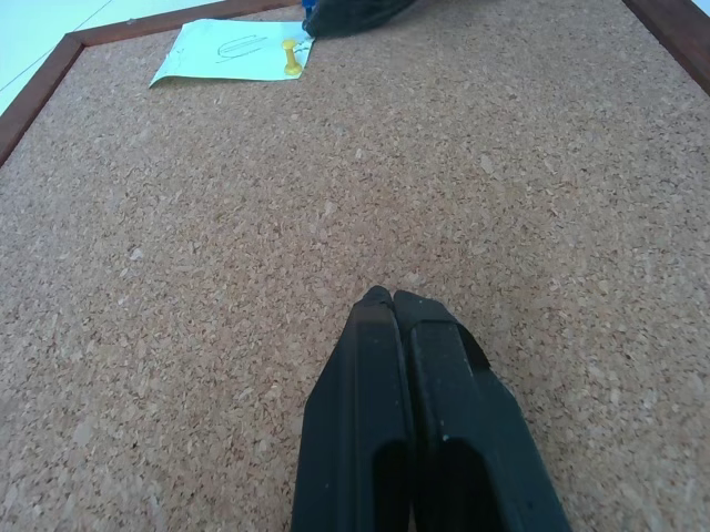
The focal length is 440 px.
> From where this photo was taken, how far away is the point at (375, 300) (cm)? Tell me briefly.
Somewhere near 9.6 cm.
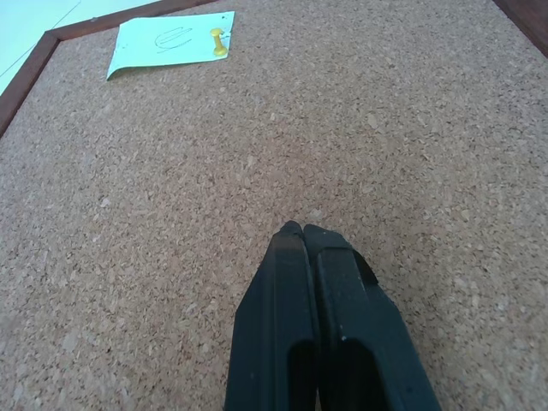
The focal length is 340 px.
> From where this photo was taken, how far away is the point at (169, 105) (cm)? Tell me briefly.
Somewhere near 16.3 cm.
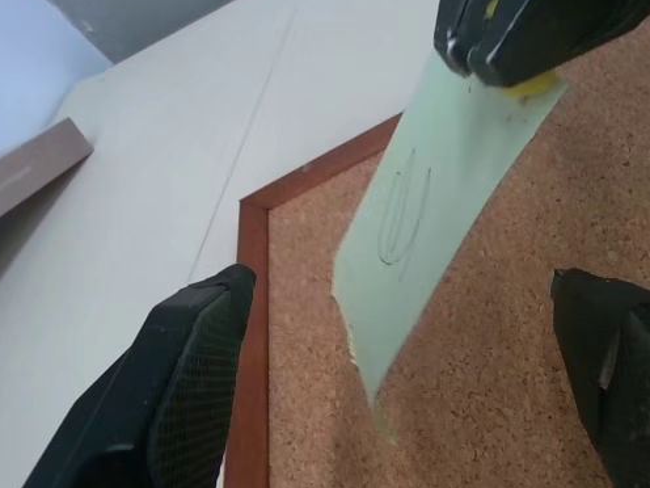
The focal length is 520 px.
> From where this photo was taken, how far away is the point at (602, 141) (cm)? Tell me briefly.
Somewhere near 17.3 cm.
